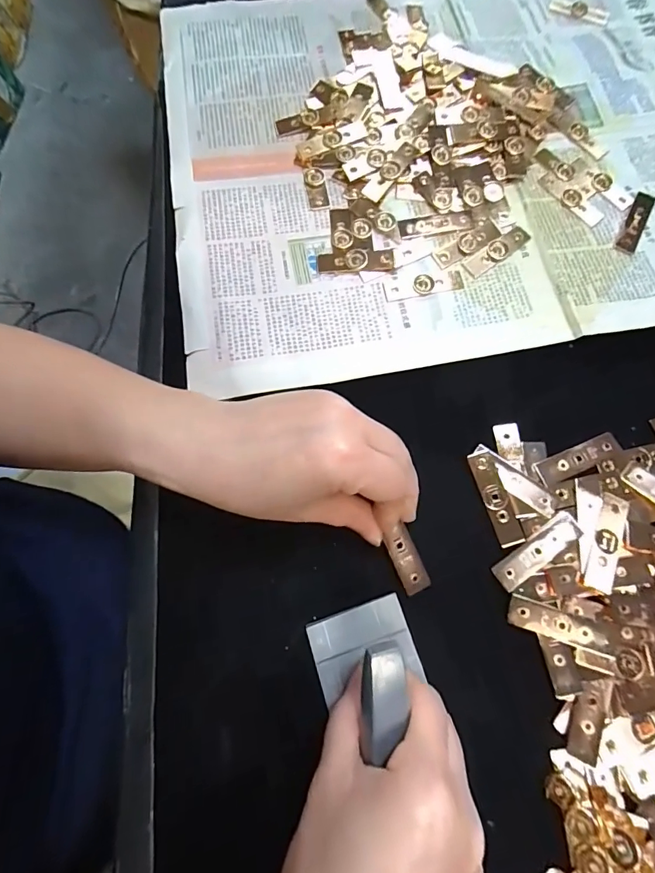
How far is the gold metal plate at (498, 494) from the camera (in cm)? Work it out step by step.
Edges: (477, 448), (515, 546)
Physical span ≈ 6.7 cm
Apparent span = √((515 − 477)² + (546 − 448)²) = 105 px
Focal length ≈ 440 px
Distance from the camera = focal length × physical span ÷ apparent span = 440 × 6.7 ÷ 105 = 28.1 cm
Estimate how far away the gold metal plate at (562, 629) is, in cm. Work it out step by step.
Edges: (509, 608), (617, 644)
Physical span ≈ 6.5 cm
Apparent span = √((617 − 509)² + (644 − 608)²) = 114 px
Distance from the camera = focal length × physical span ÷ apparent span = 440 × 6.5 ÷ 114 = 25.1 cm
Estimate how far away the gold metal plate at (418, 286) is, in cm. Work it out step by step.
Edges: (384, 291), (462, 277)
Physical span ≈ 5.9 cm
Apparent span = √((462 − 384)² + (291 − 277)²) = 79 px
Distance from the camera = focal length × physical span ÷ apparent span = 440 × 5.9 ÷ 79 = 32.9 cm
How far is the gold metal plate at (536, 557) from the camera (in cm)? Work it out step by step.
Edges: (500, 583), (575, 521)
Physical span ≈ 6.0 cm
Apparent span = √((575 − 500)² + (583 − 521)²) = 97 px
Distance from the camera = focal length × physical span ÷ apparent span = 440 × 6.0 ÷ 97 = 27.2 cm
